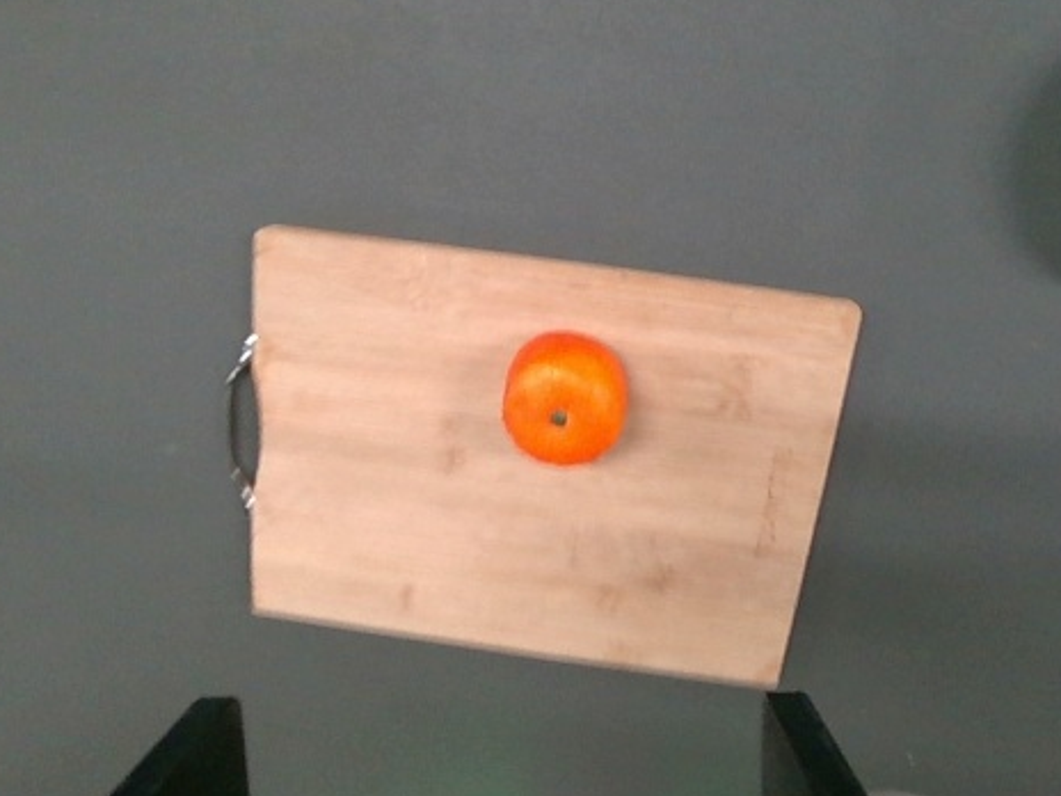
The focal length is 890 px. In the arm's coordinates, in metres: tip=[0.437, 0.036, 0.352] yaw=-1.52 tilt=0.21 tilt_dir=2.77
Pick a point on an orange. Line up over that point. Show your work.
Orange: pixel (568, 378)
Where the gripper would land: (590, 381)
Error right in the picture ≈ -0.011 m
Error up in the picture ≈ 0.002 m
Picture right, in the arm's axes = (cos(yaw), sin(yaw)) = (cos(-1.52), sin(-1.52)) = (0.051, -0.999)
Picture up, in the arm's axes = (-sin(yaw), cos(yaw)) = (0.999, 0.051)
Move = error right × picture right + error up × picture up = -0.011 × (0.051, -0.999) + 0.002 × (0.999, 0.051) = (0.001, 0.011) m
New position = tip + move = (0.437, 0.036) + (0.001, 0.011) = (0.438, 0.047) m
Length of the move = √(0.001² + 0.011²) = 0.011 m
Already lined up (within 0.02 m)? 0.011 < 0.02, so yes
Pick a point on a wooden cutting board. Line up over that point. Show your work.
Wooden cutting board: pixel (401, 520)
Where the gripper would land: (590, 381)
Error right in the picture ≈ -0.117 m
Error up in the picture ≈ -0.098 m
Picture right, in the arm's axes = (cos(yaw), sin(yaw)) = (cos(-1.52), sin(-1.52)) = (0.051, -0.999)
Picture up, in the arm's axes = (-sin(yaw), cos(yaw)) = (0.999, 0.051)
Move = error right × picture right + error up × picture up = -0.117 × (0.051, -0.999) + (-0.098) × (0.999, 0.051) = (-0.104, 0.112) m
New position = tip + move = (0.437, 0.036) + (-0.104, 0.112) = (0.333, 0.148) m
Length of the move = √((-0.104)² + 0.112²) = 0.153 m
Already lined up (within 0.02 m)? 0.153 ≥ 0.02, so no
